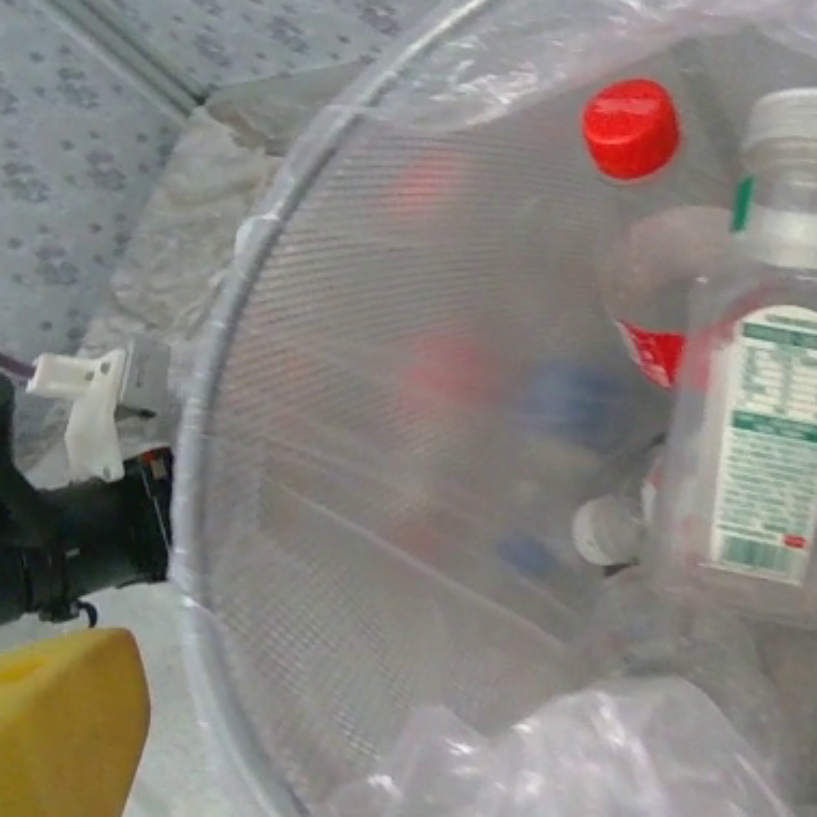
What's the forward offset of the plastic liner bag seen at <609, 777> from the fingertips along the tool axis?
a) 0.026 m
b) 0.044 m
c) 0.015 m
d) 0.009 m
a
how much do we shift the wrist sideways to center the fingers on the plastic liner bag seen at <609, 777>
right: 0.017 m
For the tool to point directly at the plastic liner bag seen at <609, 777>, does it move up or down in the camera picture?
a) down
b) up
a
